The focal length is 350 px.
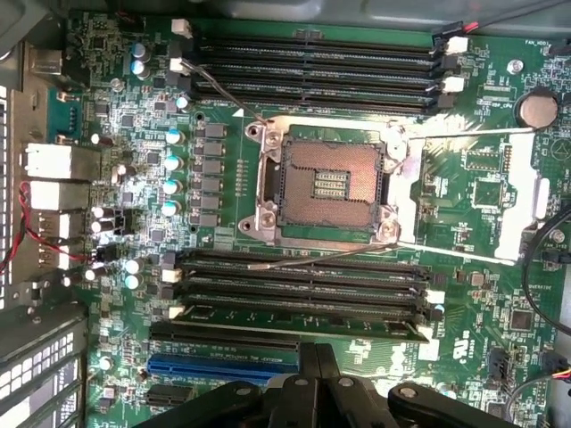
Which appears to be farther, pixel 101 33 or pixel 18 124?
pixel 101 33

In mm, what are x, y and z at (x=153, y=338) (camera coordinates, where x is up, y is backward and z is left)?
(-72, -208, 78)

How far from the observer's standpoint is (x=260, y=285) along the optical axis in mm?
212

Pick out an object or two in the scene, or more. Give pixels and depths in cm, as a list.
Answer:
- bare CPU socket [326,183]: 20.7 cm
- ram [268,318]: 19.6 cm

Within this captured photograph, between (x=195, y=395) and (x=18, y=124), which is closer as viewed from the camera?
(x=18, y=124)

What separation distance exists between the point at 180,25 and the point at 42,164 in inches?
4.07

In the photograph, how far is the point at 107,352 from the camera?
0.720 ft

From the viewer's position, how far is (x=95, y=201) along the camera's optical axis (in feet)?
0.698

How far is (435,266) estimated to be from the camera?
20.9 cm

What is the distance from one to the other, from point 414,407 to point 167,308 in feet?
0.538

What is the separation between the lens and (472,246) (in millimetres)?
207

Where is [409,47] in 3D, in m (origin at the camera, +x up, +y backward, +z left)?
(0.097, -0.198, -0.071)

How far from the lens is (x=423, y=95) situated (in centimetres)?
19.9

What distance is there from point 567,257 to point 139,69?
0.269 meters

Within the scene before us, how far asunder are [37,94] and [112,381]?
0.176 m

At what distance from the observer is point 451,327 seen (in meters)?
0.212

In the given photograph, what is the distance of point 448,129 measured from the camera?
203 mm
